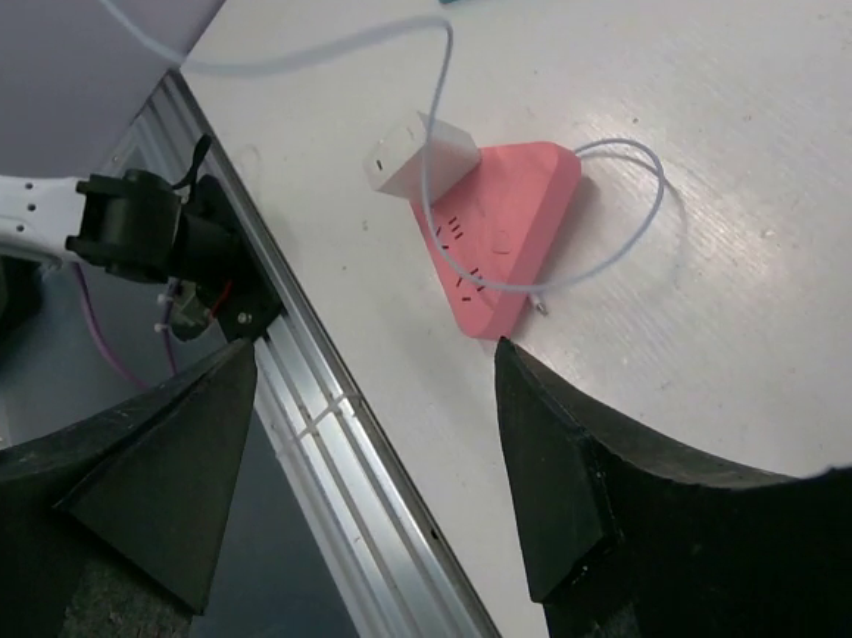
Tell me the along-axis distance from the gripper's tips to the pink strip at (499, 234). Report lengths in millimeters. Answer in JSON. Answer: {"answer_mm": 183}
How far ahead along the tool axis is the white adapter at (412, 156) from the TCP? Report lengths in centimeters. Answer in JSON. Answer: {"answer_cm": 21.0}
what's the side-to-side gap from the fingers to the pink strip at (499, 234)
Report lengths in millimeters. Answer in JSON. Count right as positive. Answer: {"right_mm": 73}
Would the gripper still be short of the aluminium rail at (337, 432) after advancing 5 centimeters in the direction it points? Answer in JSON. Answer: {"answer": true}
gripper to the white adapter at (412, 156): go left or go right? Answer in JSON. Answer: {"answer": "right"}
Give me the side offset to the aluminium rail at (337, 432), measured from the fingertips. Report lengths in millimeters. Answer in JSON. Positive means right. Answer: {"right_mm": -41}
